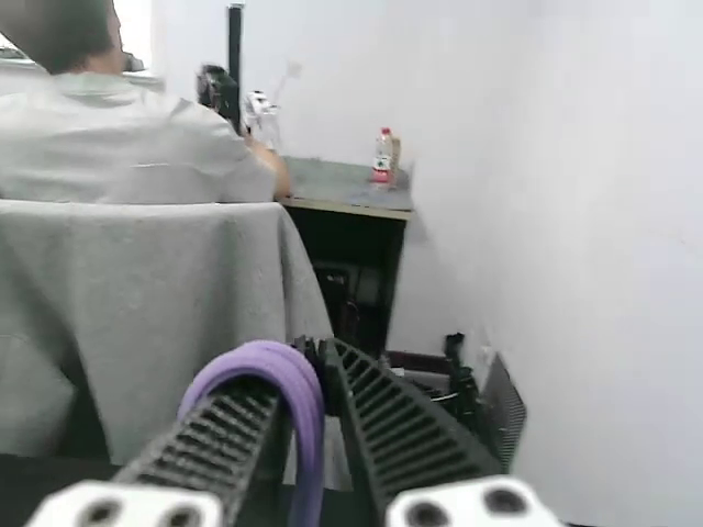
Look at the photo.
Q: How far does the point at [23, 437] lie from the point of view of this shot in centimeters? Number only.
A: 65.0
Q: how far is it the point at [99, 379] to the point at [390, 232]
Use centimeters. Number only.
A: 133.5
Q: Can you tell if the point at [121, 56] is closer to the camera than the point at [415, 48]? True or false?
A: true
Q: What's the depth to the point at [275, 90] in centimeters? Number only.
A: 194.7
